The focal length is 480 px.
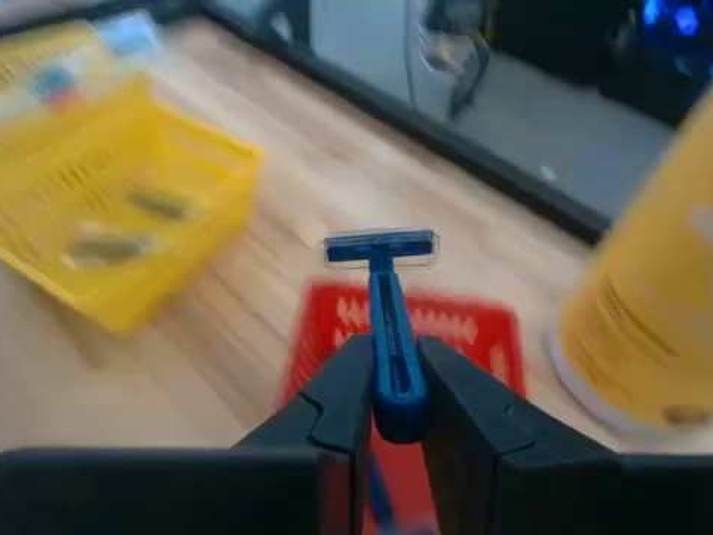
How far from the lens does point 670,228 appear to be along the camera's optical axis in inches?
8.24

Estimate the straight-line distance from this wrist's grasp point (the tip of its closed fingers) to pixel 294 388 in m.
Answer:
0.127

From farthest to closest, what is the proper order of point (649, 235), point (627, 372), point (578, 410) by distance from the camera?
point (578, 410), point (627, 372), point (649, 235)

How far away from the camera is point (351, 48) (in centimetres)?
227.6

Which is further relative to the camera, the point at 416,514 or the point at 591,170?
the point at 591,170

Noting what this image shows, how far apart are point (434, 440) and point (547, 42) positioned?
96.00 inches

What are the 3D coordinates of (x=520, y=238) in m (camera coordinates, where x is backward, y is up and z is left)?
(-0.376, 0.022, -0.128)

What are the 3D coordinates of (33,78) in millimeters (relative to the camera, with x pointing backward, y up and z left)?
(-373, 147, 251)

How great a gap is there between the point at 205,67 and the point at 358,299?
1.182 ft

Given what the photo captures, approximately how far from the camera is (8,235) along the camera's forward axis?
0.293 meters

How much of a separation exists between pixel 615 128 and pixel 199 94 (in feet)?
6.882

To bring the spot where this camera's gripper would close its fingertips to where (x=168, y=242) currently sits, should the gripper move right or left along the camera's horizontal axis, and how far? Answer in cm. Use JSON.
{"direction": "left", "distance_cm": 11.5}

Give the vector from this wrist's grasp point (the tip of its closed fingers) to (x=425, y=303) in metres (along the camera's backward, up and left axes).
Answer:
(-0.151, 0.000, -0.027)

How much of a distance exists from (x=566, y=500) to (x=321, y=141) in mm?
413

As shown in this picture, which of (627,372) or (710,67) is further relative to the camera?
(710,67)

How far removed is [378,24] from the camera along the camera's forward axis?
2.458 metres

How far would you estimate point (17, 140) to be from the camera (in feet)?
1.081

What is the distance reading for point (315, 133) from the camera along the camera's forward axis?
1.445 feet

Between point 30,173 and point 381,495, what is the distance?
27.6cm

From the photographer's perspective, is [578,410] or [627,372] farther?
[578,410]

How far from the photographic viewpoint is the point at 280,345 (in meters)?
0.298

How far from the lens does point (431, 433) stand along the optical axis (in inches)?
3.48

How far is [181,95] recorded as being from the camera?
461mm

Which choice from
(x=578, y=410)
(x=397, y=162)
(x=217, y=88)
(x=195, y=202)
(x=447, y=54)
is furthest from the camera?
(x=447, y=54)

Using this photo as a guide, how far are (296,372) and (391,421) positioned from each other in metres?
0.147

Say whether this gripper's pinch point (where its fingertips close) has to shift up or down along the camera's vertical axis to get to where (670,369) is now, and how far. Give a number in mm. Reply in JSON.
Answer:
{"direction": "down", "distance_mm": 30}

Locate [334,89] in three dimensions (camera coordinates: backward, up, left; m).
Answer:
(-0.481, 0.176, 0.021)
